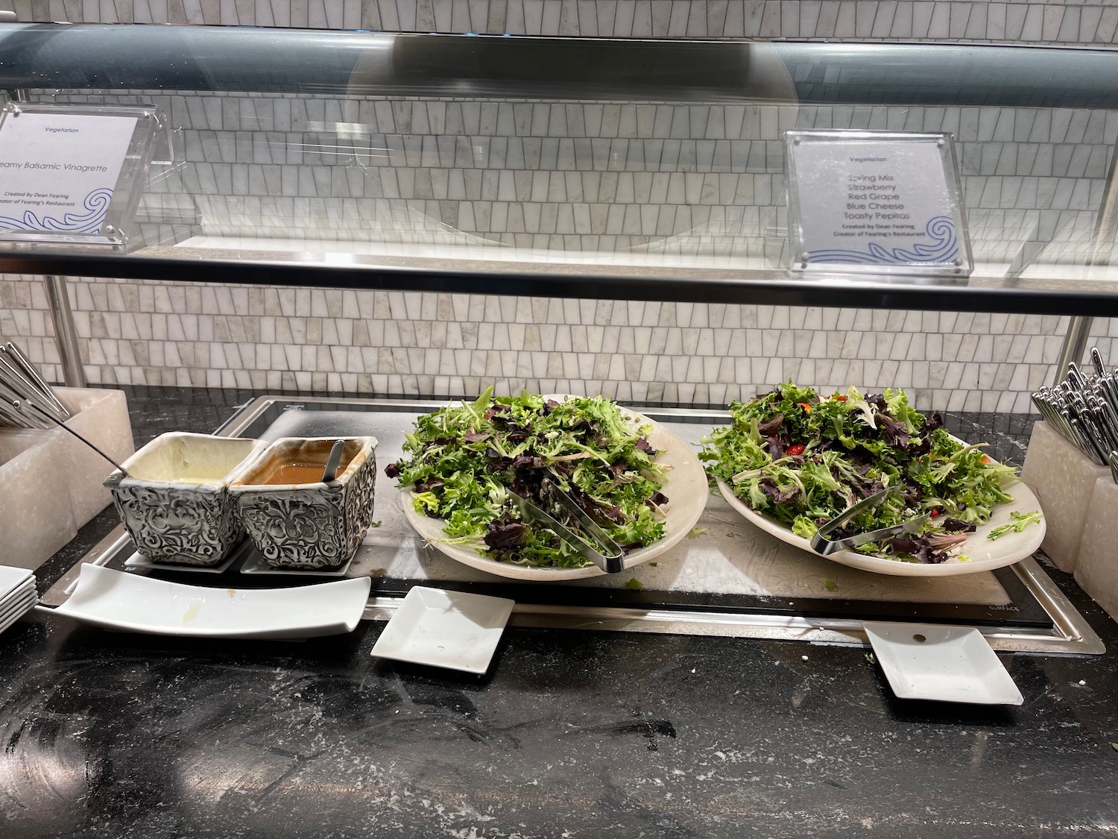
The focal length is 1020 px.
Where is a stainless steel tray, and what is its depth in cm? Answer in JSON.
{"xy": [677, 584], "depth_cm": 115.1}
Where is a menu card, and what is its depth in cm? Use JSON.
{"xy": [874, 203], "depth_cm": 95.8}
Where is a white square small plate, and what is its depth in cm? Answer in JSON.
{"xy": [941, 664], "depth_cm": 103.5}
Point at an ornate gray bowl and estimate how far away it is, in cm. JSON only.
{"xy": [182, 497], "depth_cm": 109.2}
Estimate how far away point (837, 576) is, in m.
1.16
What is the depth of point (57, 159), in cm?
101.0
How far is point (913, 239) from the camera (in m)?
0.95
